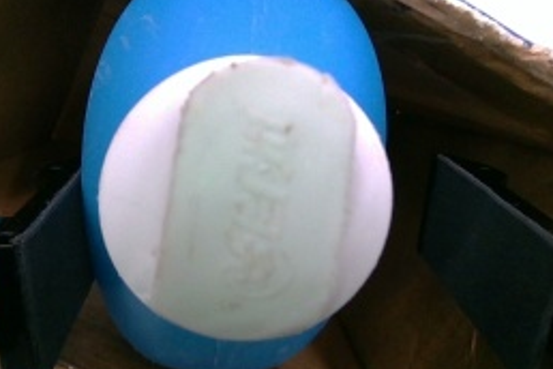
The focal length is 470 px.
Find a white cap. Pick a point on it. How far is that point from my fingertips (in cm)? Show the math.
Where the fingertips would meet: at (262, 204), depth ≈ 11.4 cm
White cap: at (247, 196), depth ≈ 6.4 cm
Forward = object depth - fingertip depth = 6.4 - 11.4 = -5.0 cm
Right of the fingertips ≈ -0.6 cm
Down from the fingertips ≈ -0.4 cm
Total distance = sqrt(forward^2 + right^2 + down^2) = sqrt((-5.0)^2 + (-0.6)^2 + (-0.4)^2) = 5.1 cm
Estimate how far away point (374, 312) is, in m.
0.160
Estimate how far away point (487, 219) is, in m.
0.082
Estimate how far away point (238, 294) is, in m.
0.068
